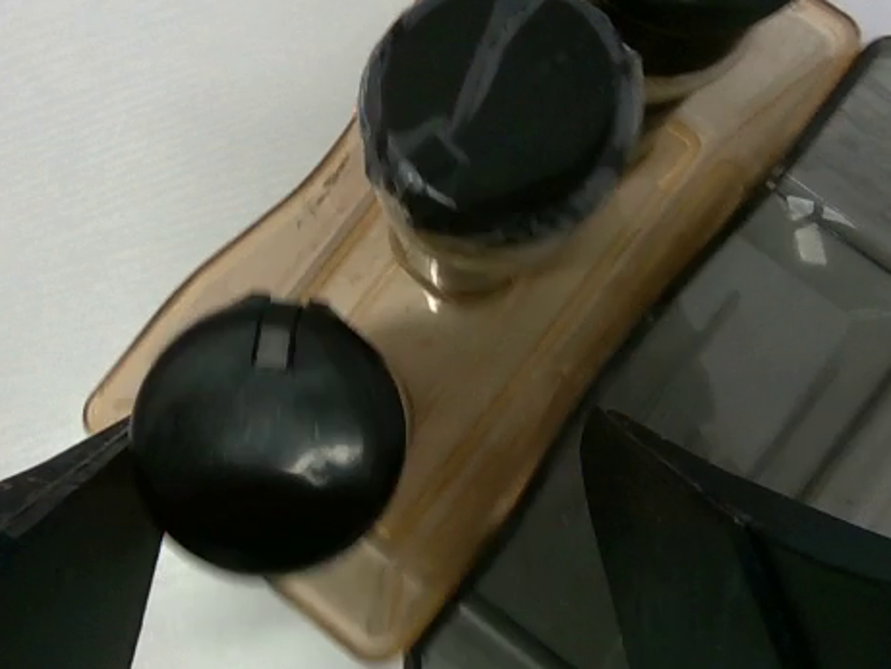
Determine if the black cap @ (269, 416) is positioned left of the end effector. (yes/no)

Yes

